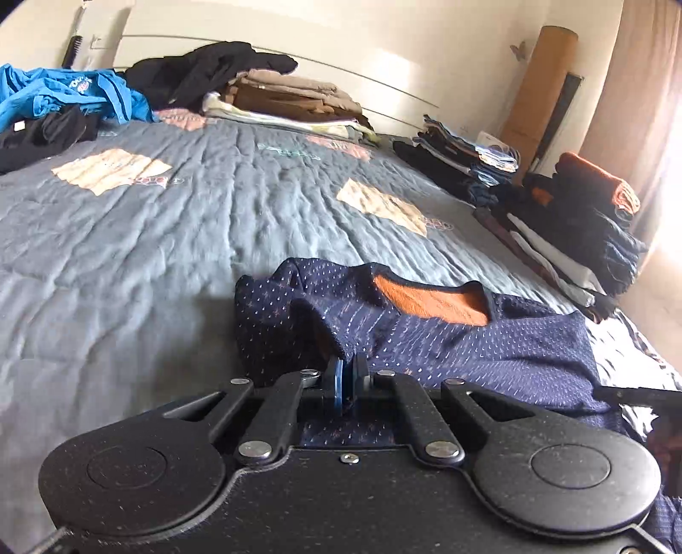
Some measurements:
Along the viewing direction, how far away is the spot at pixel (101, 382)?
14.9 cm
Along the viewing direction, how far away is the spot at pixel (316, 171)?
67.9 cm
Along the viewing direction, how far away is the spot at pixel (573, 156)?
59.9 cm
